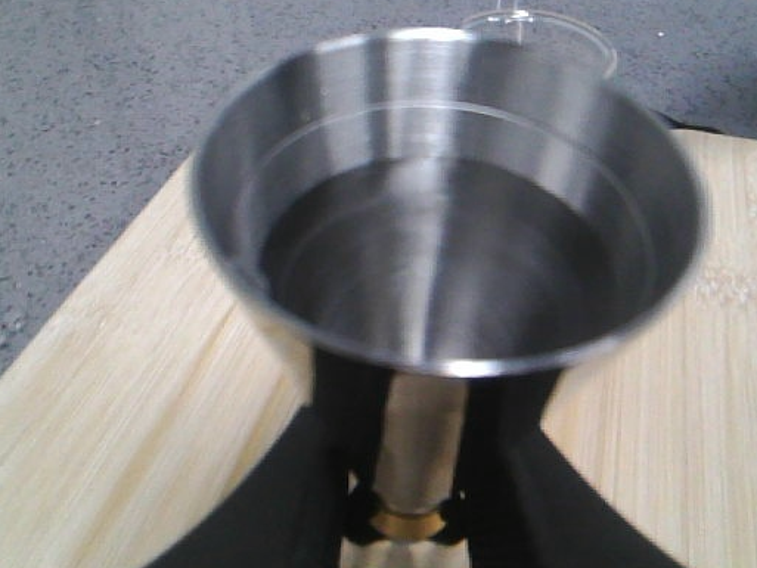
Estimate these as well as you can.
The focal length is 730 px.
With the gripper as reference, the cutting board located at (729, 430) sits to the right.
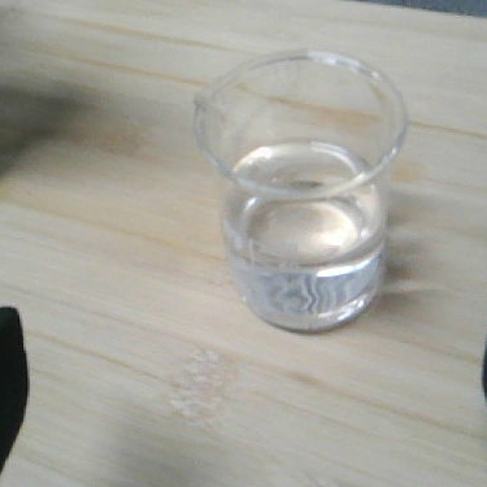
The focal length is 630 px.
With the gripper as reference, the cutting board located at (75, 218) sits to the left.
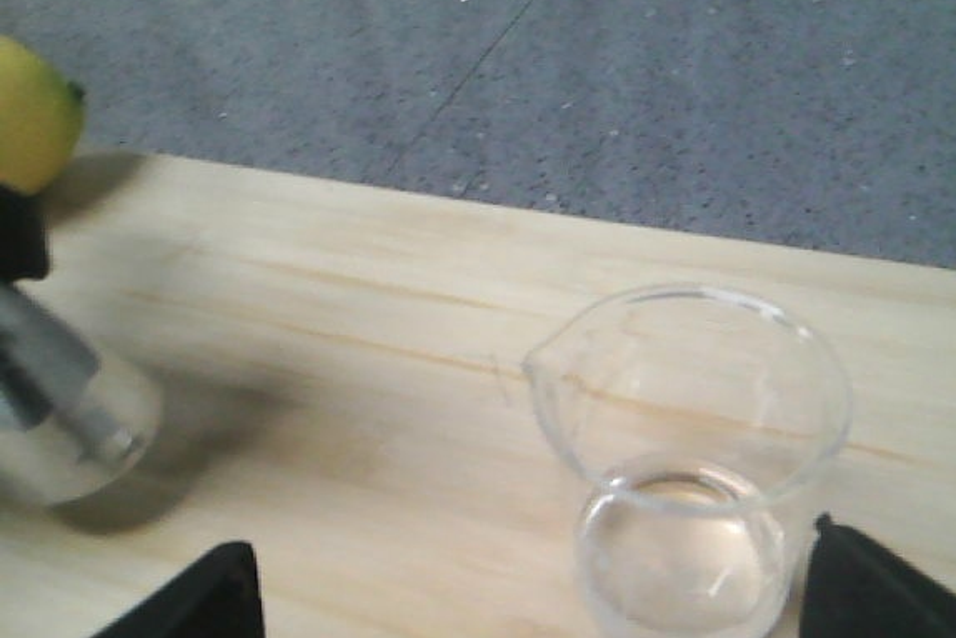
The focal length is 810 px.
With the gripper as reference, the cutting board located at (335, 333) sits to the left.
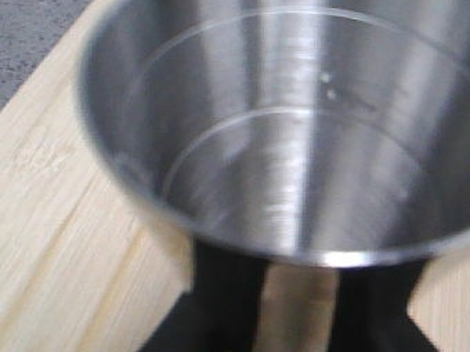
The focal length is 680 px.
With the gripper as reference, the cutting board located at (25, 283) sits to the left.
